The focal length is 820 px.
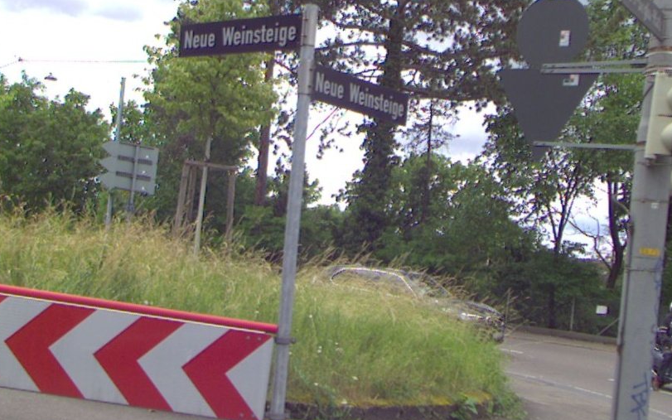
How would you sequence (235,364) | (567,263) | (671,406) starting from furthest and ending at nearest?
(567,263) → (671,406) → (235,364)

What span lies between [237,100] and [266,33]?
252 inches

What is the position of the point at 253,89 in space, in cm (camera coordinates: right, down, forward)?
(-115, -159, 1132)

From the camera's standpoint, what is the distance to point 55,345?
440 cm

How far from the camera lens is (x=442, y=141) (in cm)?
3831

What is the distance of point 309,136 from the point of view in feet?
101

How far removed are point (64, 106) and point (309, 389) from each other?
43.1 meters

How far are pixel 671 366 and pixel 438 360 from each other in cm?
902

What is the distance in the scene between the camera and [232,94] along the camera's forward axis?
1107cm

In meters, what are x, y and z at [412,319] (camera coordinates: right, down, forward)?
(0.79, 1.10, 8.56)

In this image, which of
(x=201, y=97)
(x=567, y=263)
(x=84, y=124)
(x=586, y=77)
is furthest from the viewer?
(x=84, y=124)

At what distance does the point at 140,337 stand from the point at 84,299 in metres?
2.99

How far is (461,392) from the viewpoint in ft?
27.8

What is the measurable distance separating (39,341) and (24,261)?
11.1ft

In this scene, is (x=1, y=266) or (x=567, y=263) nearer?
(x=1, y=266)

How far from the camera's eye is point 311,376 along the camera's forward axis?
274 inches

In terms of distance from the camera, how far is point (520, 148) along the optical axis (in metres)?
25.5

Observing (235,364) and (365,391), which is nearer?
(235,364)

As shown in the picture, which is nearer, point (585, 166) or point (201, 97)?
point (201, 97)

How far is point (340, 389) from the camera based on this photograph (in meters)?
7.33

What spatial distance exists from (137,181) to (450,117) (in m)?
20.8

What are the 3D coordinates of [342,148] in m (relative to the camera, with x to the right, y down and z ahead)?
(0.21, -2.12, 29.76)

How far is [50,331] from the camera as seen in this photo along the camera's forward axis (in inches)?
174
